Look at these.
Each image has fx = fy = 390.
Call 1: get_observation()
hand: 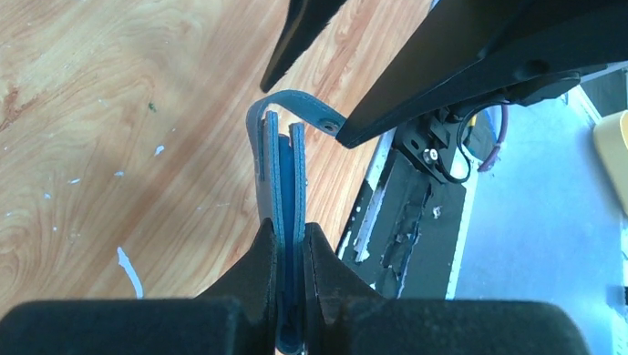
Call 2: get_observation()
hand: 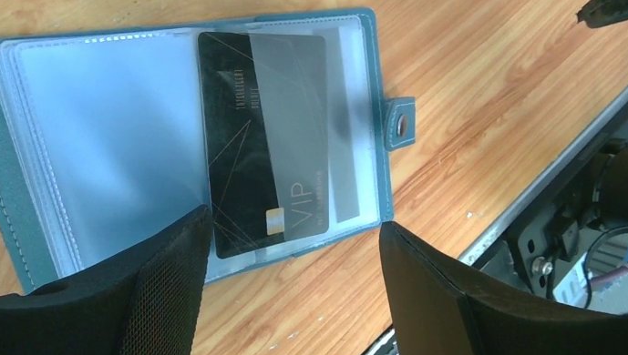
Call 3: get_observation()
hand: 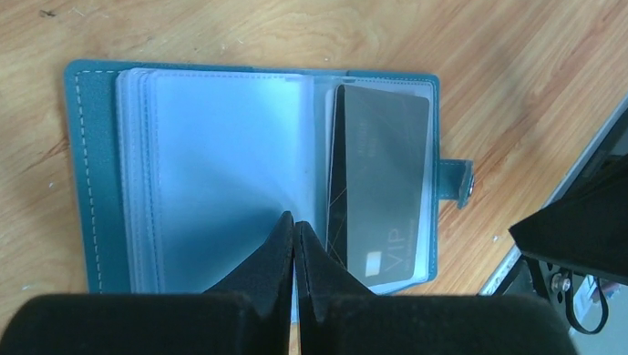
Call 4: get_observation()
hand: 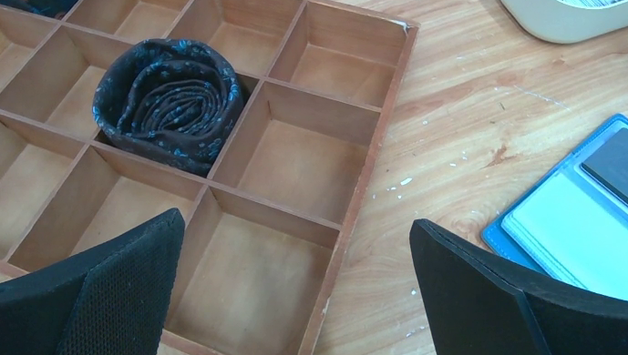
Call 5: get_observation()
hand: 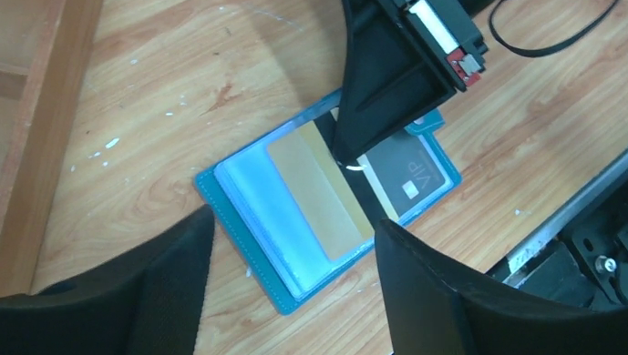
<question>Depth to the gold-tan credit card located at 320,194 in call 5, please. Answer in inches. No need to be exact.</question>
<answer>About 10in.</answer>
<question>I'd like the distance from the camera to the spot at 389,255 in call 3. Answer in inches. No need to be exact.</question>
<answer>7in.</answer>
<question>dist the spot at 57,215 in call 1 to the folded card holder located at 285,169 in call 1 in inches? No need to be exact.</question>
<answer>Approximately 5in.</answer>
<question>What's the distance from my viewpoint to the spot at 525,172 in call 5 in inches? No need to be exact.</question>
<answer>12in from the camera.</answer>
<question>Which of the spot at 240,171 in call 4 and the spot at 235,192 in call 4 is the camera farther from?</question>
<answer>The spot at 240,171 in call 4 lies farther out.</answer>
